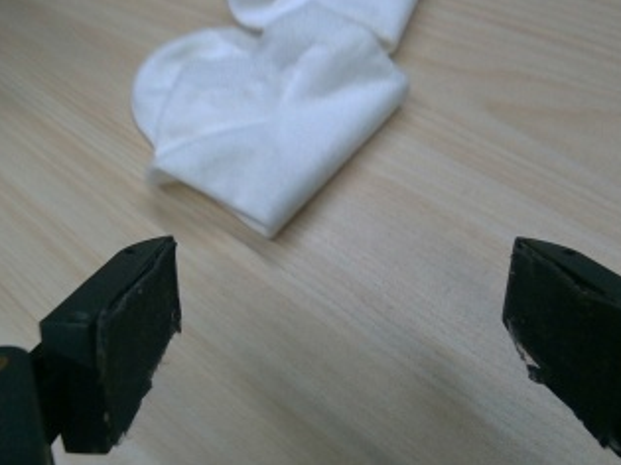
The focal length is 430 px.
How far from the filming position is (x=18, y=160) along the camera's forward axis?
0.564 ft

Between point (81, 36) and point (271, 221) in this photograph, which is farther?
point (81, 36)

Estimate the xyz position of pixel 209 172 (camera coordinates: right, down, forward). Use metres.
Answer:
(-0.033, -0.020, 0.140)

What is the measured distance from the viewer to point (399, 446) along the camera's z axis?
0.367ft

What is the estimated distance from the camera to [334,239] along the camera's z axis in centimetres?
14.4

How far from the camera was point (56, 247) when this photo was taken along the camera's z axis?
14.9 centimetres

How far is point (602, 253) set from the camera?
0.14 metres

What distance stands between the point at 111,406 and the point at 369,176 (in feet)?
0.38

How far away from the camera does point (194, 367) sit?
4.93 inches

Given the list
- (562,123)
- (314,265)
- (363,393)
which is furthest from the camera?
(562,123)

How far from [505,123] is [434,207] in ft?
0.16

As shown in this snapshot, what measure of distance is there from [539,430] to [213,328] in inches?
3.69

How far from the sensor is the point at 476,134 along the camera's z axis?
16.3 cm

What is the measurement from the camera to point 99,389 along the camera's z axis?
0.06 metres

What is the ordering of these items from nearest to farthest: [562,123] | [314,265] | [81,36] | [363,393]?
[363,393] < [314,265] < [562,123] < [81,36]

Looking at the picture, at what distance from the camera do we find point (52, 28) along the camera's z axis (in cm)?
21.7

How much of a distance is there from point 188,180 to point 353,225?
57 mm

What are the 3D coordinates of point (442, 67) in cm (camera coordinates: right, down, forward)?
(5.6, -7.0, 18.3)

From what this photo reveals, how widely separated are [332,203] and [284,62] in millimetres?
56

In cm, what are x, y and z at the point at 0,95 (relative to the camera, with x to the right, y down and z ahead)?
(-14.3, -6.3, 19.3)

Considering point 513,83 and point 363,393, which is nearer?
point 363,393

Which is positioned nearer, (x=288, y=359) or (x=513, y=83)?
(x=288, y=359)
